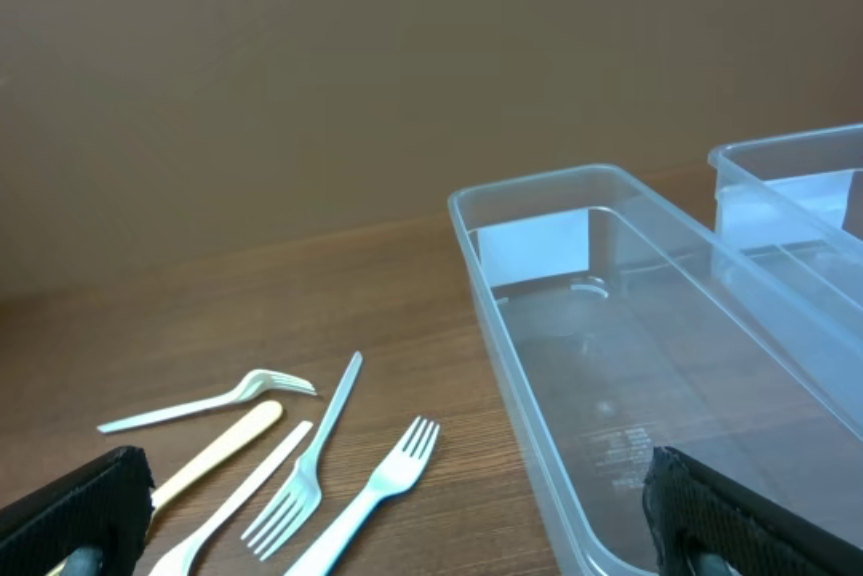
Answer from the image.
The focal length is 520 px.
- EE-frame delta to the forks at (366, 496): 1.9 cm left, 16.0 cm down, 14.0 cm forward
